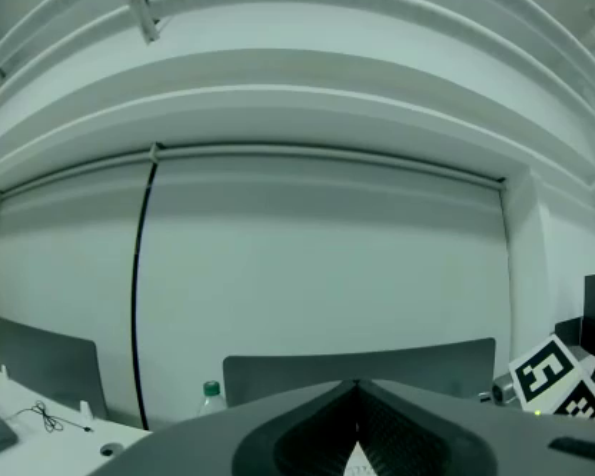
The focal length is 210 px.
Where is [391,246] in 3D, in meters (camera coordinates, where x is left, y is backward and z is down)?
(-0.373, -0.815, 0.028)

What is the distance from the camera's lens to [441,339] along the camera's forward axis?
0.70 metres

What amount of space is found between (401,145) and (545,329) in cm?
107.1

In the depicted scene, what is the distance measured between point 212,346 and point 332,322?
1.514ft

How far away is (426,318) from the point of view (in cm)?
72.6

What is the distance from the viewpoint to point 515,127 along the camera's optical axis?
2.401ft

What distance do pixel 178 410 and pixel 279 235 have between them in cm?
82.2

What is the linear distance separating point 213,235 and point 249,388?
0.58 m

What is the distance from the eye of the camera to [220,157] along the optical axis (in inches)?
37.60

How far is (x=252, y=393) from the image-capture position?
1.460 ft

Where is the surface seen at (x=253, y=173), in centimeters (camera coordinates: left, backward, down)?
(18.5, -92.5, -26.8)

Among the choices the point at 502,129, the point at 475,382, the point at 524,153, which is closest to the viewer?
the point at 475,382

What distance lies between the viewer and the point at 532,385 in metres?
0.09

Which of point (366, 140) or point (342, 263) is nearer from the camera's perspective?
point (342, 263)

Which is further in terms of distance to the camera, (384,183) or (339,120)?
(384,183)

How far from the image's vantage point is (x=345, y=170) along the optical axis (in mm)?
915

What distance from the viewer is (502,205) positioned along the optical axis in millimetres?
858

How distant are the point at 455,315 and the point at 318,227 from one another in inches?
27.58

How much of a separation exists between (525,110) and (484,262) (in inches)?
34.43

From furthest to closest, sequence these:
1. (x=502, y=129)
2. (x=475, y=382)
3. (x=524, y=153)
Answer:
(x=502, y=129) → (x=524, y=153) → (x=475, y=382)

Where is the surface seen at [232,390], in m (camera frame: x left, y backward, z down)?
(0.175, -0.448, 0.356)

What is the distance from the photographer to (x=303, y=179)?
90.9cm

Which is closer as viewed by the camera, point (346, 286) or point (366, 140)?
point (346, 286)
